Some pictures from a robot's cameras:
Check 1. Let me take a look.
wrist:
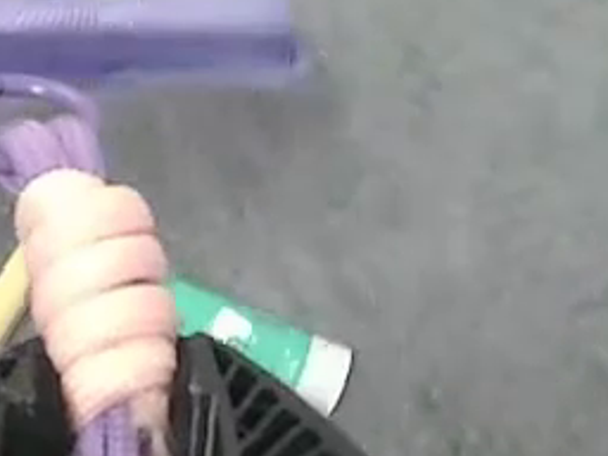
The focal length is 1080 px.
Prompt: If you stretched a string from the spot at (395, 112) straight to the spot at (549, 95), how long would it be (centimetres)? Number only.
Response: 5.7

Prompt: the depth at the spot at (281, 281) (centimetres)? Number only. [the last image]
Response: 33.9

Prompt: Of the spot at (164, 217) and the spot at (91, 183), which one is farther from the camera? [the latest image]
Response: spot at (164, 217)

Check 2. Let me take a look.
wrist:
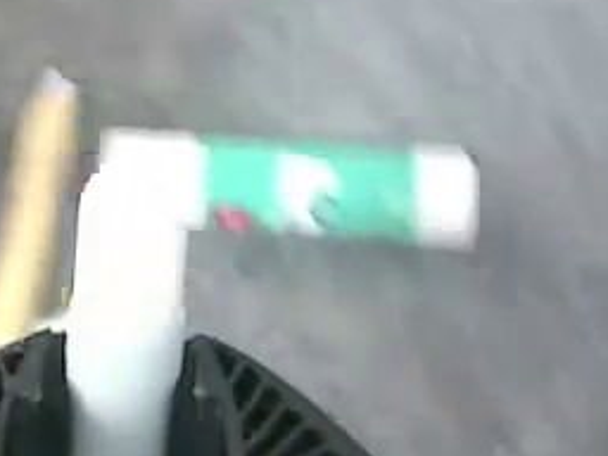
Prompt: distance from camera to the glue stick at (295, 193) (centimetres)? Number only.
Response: 24.1

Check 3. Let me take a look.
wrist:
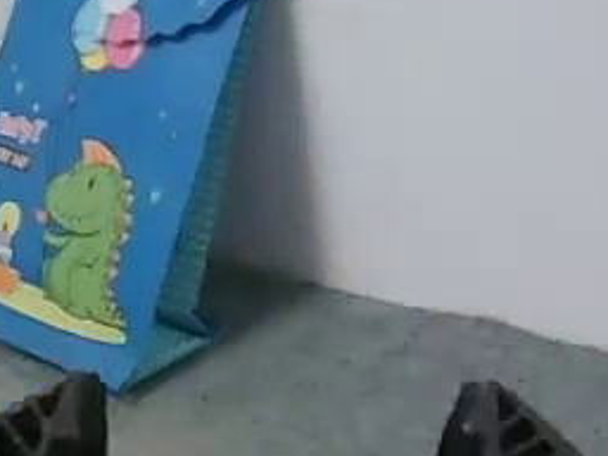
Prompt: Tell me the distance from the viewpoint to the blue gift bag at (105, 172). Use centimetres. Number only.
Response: 56.4

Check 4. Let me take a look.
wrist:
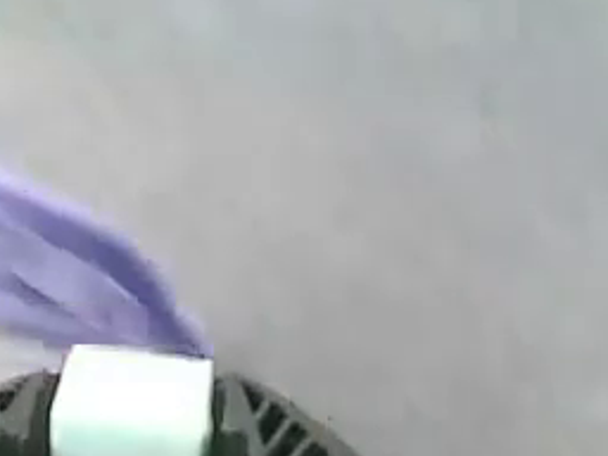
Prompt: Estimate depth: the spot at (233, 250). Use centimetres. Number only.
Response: 38.4

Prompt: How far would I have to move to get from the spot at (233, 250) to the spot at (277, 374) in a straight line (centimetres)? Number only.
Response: 5.4

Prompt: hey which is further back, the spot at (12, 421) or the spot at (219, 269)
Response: spot at (219, 269)

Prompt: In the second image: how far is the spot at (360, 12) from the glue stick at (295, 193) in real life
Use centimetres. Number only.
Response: 5.2

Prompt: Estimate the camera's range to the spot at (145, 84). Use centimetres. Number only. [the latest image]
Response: 43.9

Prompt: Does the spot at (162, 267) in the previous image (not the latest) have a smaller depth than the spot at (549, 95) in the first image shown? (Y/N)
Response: N

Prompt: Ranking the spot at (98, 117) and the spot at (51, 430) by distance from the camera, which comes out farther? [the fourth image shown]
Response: spot at (98, 117)

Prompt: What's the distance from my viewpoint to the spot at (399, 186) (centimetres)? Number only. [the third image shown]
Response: 56.1

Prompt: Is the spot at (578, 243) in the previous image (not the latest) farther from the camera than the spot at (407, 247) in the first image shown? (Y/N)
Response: Y

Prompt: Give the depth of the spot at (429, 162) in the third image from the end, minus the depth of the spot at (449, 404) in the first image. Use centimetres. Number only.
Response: -10.0

